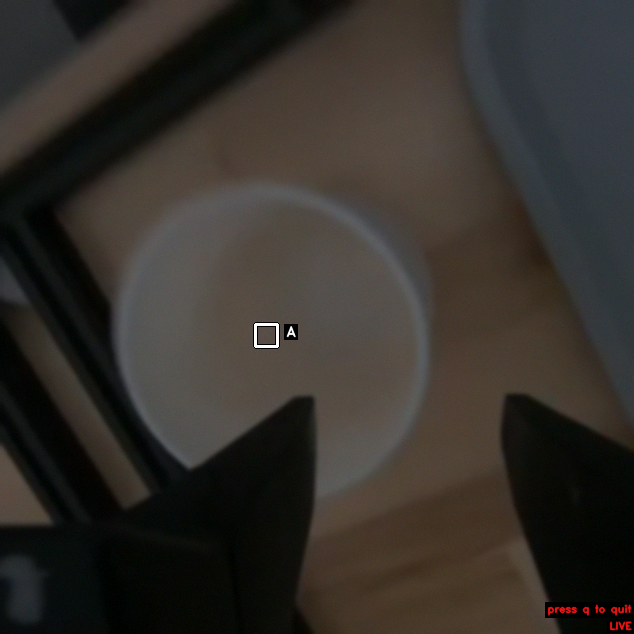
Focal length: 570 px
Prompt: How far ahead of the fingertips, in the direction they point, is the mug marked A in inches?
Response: about 5.3 in

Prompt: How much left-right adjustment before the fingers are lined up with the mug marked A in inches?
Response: 2.1 in to the left

